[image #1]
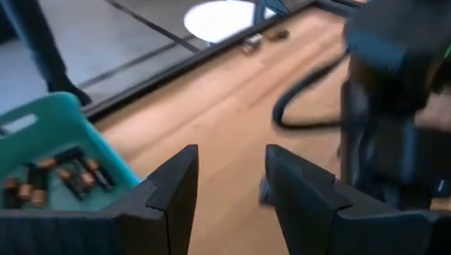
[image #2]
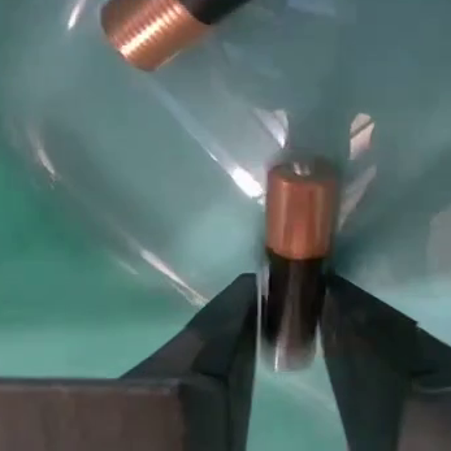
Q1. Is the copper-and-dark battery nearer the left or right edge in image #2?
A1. right

